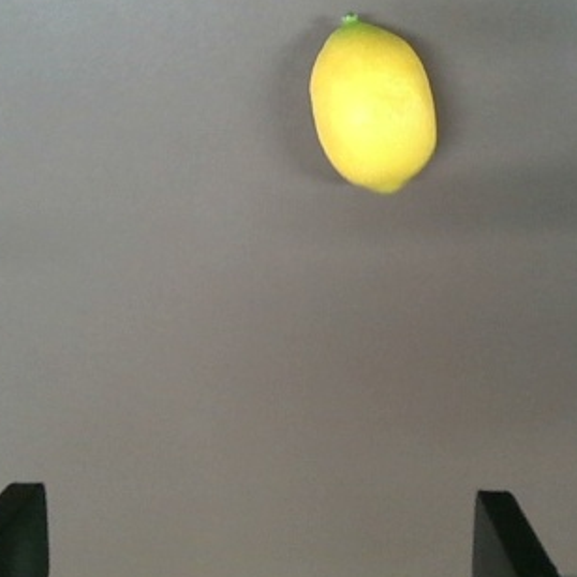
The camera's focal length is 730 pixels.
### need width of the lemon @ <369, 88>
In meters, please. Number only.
0.061

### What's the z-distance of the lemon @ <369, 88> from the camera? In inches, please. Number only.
14.1

